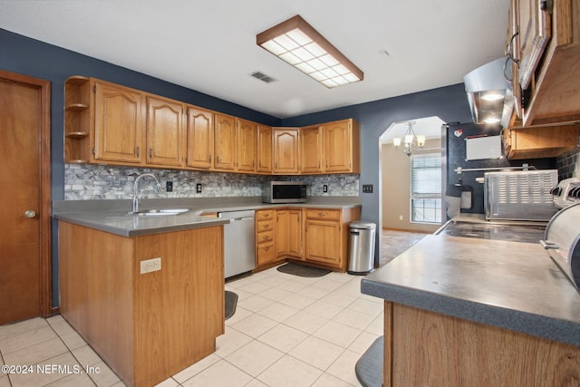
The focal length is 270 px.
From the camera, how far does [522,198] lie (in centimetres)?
206

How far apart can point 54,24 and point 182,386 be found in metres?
2.81

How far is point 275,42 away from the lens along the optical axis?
2.20 m

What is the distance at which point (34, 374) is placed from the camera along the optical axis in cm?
163

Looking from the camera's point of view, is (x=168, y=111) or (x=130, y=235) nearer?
(x=130, y=235)

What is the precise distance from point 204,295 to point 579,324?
69.9 inches

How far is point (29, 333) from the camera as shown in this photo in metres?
2.11

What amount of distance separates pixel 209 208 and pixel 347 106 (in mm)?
2604

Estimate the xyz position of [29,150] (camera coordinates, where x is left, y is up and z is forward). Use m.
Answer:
(2.29, 0.37, 2.36)

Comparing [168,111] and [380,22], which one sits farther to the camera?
[168,111]

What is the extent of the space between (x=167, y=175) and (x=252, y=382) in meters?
2.51

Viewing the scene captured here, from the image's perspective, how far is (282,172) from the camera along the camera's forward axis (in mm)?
4316

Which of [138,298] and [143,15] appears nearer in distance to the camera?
[138,298]

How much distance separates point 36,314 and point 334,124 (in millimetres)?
3910

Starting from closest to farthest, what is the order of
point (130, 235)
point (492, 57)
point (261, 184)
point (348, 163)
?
1. point (130, 235)
2. point (492, 57)
3. point (348, 163)
4. point (261, 184)

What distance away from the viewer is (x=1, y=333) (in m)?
2.10

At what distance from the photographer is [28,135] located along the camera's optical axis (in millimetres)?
2350

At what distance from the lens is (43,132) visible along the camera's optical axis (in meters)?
2.38

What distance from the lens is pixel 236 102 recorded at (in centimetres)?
402

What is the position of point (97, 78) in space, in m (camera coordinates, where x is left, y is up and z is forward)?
(1.91, 1.14, 2.66)

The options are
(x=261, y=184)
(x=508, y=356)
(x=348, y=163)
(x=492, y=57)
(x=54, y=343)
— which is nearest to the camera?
(x=508, y=356)

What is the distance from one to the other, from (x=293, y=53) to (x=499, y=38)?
1.76 meters

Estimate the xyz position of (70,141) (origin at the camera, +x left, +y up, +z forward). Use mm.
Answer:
(2076, 488, 2529)
